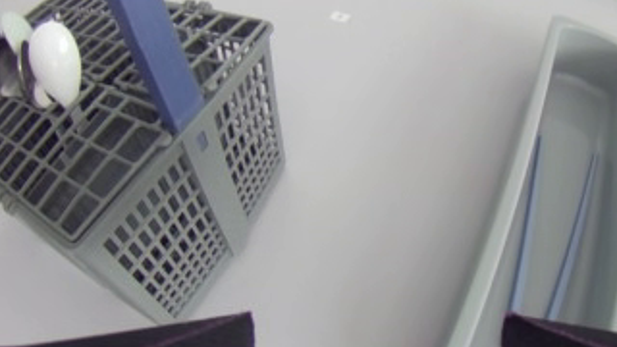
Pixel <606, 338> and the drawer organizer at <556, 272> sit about 22 centimetres from each other.
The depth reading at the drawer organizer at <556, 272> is 25 centimetres.
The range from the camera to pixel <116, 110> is 19 centimetres.
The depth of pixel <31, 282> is 28 centimetres.
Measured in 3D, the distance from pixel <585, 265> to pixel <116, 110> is 29 centimetres.
